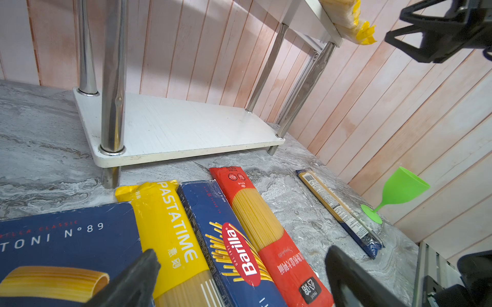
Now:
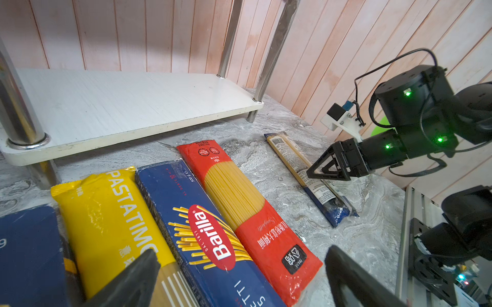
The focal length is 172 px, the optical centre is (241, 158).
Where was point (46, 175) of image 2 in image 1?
[112, 177]
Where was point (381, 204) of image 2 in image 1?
[393, 255]
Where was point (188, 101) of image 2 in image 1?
[223, 130]
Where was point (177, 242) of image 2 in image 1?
[212, 253]
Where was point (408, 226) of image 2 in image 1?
[421, 283]
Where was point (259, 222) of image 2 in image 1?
[279, 249]
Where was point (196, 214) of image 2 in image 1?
[228, 231]
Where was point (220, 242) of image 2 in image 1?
[248, 260]
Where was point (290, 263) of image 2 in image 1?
[307, 293]
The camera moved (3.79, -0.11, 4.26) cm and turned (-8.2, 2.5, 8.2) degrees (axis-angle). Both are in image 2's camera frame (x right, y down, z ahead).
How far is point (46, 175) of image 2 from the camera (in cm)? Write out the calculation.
Same point in image 1: (112, 177)
Lens distortion: small
Without the rotation = (112, 177) rotated by (8.2, -2.5, -8.2) degrees = (104, 172)
Disparity in x = 104 − 46 = 58 px
Pixels from centre = 104 − 241 = -137 px
Depth = (focal length × move right − pixels from centre × move ahead) ÷ disparity = (172 × 3.79 − (-137) × 4.26) ÷ 58 = (651.88 − (-583.62)) ÷ 58 = 1235.5 ÷ 58 = 21.3 cm
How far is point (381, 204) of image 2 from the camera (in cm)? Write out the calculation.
Same point in image 1: (393, 255)
Lens distortion: small, but non-square pixels can throw off triangulation
Depth by eye ≈ 45.5 cm
